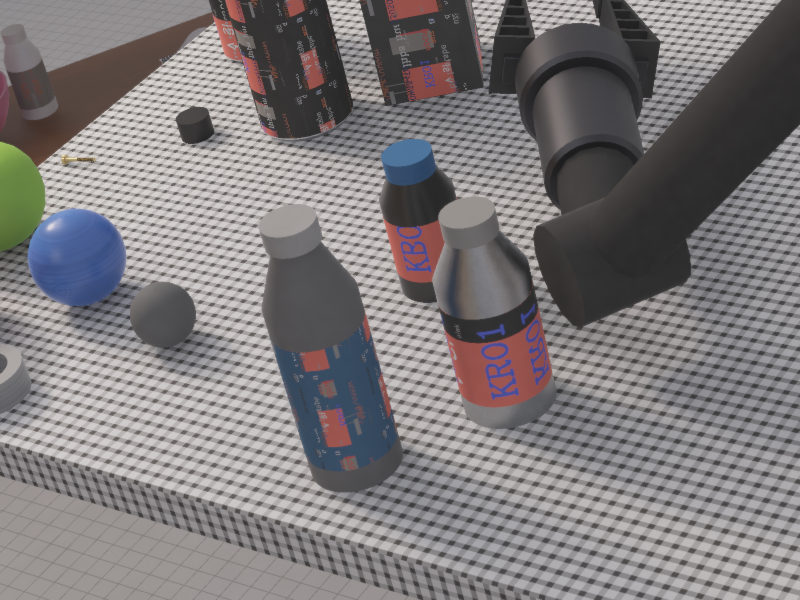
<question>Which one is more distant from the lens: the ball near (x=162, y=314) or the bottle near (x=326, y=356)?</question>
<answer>the ball</answer>
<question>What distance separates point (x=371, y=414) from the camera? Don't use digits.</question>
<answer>forty-four inches</answer>
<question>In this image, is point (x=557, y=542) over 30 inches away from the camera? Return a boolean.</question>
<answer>true</answer>
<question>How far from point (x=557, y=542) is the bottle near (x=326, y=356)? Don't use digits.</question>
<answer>six inches</answer>
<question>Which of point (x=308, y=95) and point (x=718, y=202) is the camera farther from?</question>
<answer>point (x=308, y=95)</answer>
